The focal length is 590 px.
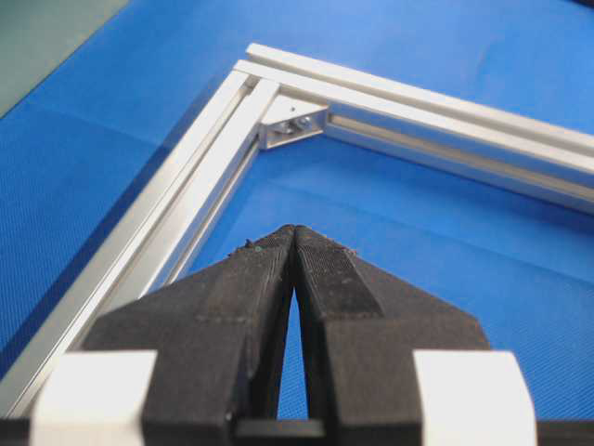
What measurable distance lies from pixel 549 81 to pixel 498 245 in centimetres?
15.6

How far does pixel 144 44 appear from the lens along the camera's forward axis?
0.387 m

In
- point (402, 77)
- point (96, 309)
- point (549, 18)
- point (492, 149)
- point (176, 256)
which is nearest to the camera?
point (96, 309)

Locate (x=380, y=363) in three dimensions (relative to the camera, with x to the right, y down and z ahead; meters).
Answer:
(0.011, 0.017, 0.069)

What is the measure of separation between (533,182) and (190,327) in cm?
28.2

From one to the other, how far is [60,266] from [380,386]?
0.766ft

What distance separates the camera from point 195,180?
271 millimetres

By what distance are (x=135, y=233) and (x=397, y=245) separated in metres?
0.128

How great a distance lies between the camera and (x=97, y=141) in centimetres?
32.4

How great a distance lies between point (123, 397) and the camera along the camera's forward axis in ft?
0.215

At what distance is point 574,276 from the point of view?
0.289 m

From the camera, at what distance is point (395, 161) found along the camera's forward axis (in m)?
0.332

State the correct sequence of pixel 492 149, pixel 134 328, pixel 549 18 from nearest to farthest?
pixel 134 328 < pixel 492 149 < pixel 549 18

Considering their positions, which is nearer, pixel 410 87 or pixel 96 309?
pixel 96 309

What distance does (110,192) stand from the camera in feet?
0.988

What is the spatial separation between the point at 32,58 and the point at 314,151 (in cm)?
19.1

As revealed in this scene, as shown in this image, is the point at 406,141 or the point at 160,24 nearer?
the point at 406,141

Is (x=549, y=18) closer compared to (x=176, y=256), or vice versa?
(x=176, y=256)

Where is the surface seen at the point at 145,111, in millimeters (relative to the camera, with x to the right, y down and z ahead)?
(-82, -63, 344)

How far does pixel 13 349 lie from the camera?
242 mm

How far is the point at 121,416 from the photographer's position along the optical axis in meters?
0.064

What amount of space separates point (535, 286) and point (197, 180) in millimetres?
169

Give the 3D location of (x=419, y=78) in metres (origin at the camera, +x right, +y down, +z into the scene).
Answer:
(0.087, -0.091, 0.383)
